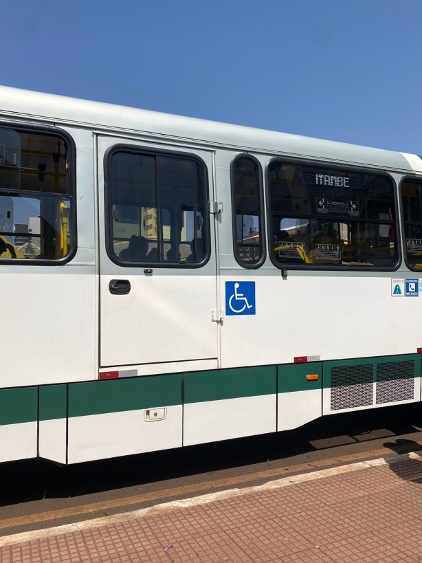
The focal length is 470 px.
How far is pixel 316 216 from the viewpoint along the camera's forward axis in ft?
16.4

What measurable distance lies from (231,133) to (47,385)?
9.35ft

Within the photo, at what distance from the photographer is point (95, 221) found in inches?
157

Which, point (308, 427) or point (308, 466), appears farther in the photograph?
point (308, 427)

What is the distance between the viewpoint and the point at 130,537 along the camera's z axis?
11.5 feet

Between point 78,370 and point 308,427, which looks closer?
point 78,370

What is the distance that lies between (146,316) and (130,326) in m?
0.16

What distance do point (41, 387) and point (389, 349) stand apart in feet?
12.2

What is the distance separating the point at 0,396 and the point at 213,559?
1.96 meters

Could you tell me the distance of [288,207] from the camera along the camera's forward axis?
15.9ft

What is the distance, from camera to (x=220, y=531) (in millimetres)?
3591

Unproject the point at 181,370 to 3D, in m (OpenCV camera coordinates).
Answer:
(-0.27, 0.80, 4.24)

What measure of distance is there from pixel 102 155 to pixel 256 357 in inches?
91.9

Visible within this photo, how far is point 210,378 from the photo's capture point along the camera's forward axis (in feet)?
14.3

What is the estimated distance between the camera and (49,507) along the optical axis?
4110 millimetres

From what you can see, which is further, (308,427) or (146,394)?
(308,427)

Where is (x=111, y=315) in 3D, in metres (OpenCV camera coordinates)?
(-0.84, 0.28, 3.99)

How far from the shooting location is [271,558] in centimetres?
324

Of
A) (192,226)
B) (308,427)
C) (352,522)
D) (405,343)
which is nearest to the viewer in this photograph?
(352,522)

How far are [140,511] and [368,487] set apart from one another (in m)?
2.12

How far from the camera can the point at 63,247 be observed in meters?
3.89

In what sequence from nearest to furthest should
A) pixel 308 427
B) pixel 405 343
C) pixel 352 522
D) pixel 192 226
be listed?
pixel 352 522, pixel 192 226, pixel 405 343, pixel 308 427

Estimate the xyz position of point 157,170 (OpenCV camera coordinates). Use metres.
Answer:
(-0.49, -0.99, 4.27)
